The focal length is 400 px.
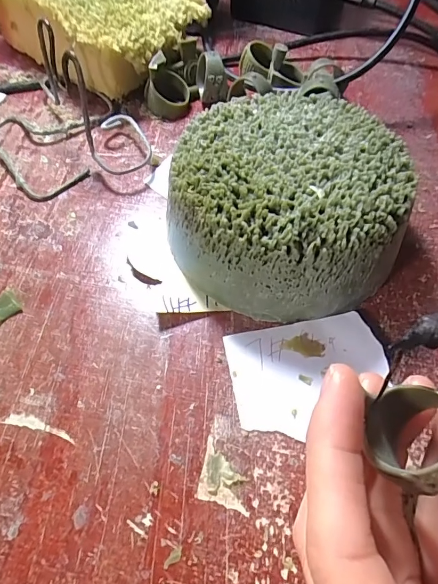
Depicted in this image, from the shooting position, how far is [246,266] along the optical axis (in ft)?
0.500

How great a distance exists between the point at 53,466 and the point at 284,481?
0.081 m

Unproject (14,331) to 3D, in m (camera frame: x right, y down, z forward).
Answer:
(-0.087, 0.017, 0.168)

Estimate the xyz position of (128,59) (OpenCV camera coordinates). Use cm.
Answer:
(-5.3, -13.6, 23.2)

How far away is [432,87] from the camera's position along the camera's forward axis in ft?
0.888

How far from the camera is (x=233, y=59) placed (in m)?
0.283

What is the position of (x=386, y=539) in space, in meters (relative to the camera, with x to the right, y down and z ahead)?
(0.047, 0.069, 0.111)

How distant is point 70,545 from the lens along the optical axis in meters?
0.127

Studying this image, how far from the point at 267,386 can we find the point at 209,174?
85 millimetres

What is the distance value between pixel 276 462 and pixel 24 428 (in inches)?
3.67

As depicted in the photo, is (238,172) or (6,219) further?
(6,219)

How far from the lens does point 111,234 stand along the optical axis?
0.198 m

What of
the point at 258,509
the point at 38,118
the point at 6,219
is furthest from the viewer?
the point at 38,118

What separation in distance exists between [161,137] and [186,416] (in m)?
0.169

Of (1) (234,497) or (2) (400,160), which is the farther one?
(2) (400,160)

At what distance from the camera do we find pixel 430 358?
16.2cm

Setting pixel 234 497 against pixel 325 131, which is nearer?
pixel 234 497

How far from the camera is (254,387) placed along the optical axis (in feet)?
0.505

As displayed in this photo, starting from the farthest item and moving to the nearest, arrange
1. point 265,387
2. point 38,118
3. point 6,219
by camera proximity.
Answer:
point 38,118 > point 6,219 > point 265,387

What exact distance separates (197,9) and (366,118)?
0.157m

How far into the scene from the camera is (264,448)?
0.143 m

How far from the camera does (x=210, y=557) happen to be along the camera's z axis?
0.125 meters

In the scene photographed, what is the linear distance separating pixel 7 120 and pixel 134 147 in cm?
8.5
